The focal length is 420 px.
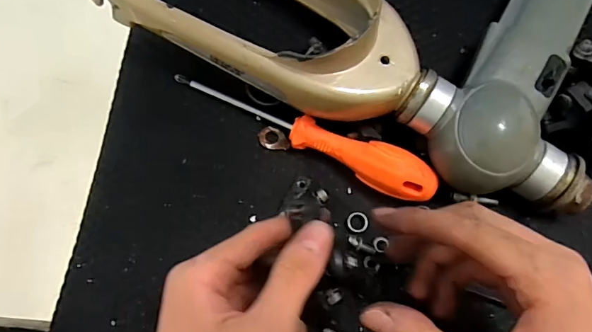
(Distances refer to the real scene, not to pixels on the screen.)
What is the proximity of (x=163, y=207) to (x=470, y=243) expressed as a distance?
7.83 inches

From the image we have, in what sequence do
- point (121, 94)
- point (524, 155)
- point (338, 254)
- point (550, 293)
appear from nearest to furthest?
1. point (550, 293)
2. point (338, 254)
3. point (524, 155)
4. point (121, 94)

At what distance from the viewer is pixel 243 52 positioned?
0.270 metres

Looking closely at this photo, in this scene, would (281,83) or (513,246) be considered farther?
(281,83)

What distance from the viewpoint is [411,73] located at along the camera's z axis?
27.1 cm

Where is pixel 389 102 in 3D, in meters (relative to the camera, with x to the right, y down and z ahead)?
(0.061, -0.041, 0.271)

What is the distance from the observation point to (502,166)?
0.848 ft

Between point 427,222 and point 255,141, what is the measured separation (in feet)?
0.495

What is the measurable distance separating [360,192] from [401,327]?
0.422ft

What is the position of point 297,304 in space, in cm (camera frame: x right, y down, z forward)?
(0.1, 6.2, 18.7)

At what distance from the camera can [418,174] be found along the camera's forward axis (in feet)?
0.910

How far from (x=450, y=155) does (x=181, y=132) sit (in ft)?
0.612

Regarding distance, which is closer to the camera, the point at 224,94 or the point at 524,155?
the point at 524,155

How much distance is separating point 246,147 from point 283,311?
14.9 cm

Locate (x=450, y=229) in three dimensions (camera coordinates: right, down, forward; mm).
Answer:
(70, 29, 189)

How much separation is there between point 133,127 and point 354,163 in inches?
6.44

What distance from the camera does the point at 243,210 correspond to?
0.294 meters

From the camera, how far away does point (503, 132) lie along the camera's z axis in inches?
10.26

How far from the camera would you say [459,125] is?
0.860ft

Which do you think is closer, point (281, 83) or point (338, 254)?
point (338, 254)

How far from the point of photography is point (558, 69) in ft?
0.937

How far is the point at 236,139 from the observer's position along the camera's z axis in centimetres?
30.7

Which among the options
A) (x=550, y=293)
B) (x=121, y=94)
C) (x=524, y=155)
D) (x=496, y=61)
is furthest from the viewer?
(x=121, y=94)
